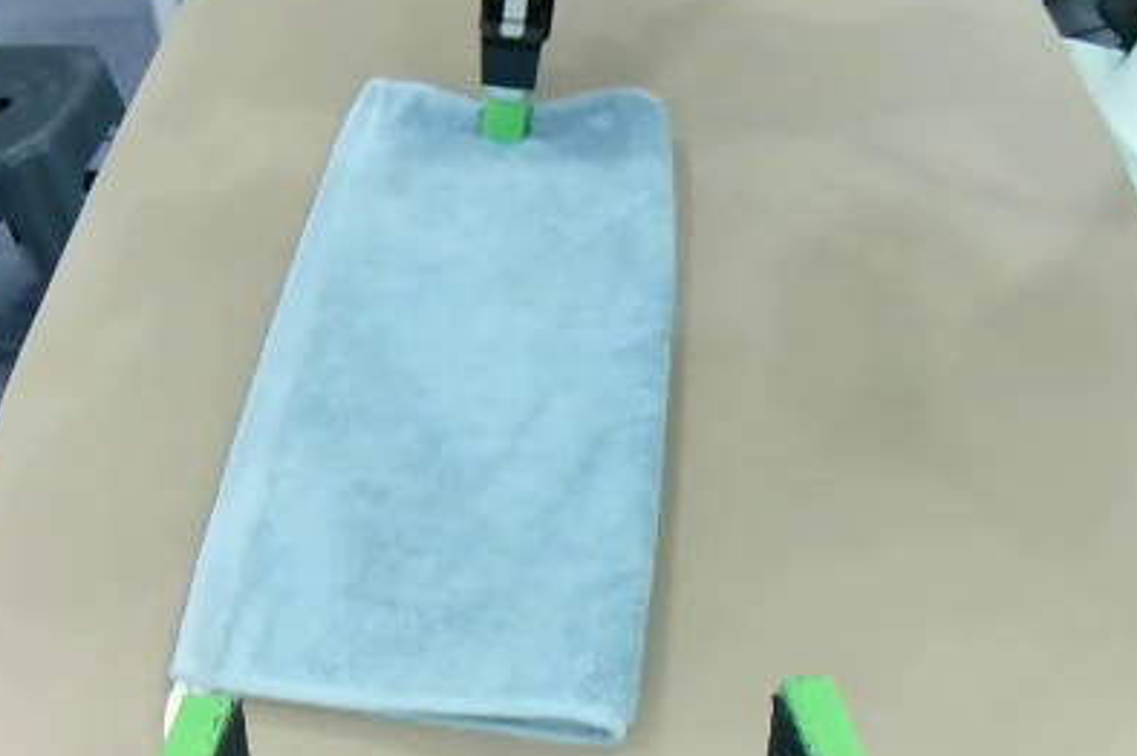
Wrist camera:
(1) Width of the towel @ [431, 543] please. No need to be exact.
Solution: 18 cm
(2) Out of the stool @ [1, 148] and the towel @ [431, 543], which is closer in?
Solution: the towel
